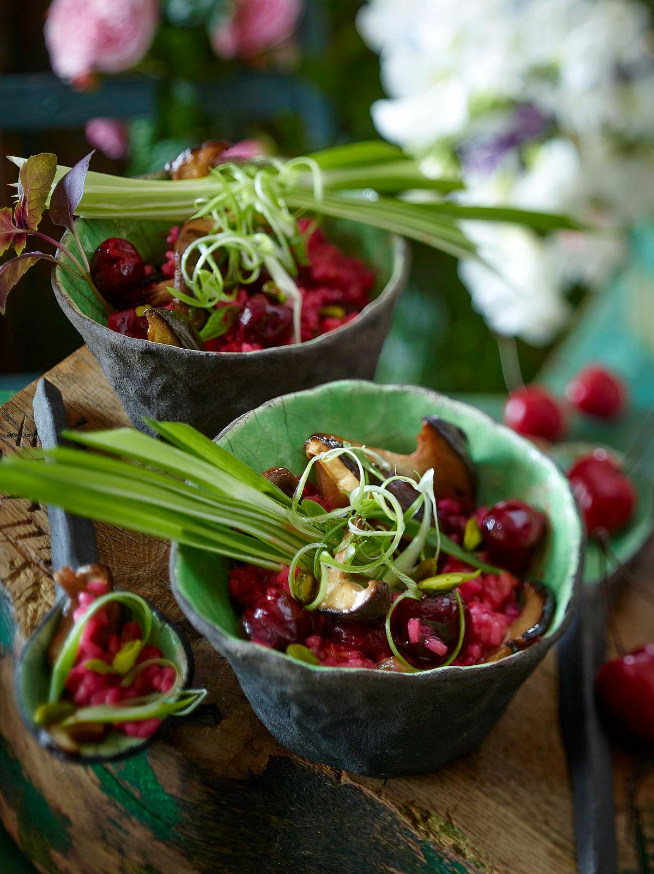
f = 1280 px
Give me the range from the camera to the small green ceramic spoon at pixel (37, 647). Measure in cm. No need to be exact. Depth: 37 centimetres.
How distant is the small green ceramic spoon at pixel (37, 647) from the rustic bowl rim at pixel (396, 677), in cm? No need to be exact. Around 11 centimetres.
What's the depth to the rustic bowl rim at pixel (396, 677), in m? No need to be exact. Maybe 0.38 metres.
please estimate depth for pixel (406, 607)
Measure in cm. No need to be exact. About 42 centimetres from the camera.
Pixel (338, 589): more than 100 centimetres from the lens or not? no
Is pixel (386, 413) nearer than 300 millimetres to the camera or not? no
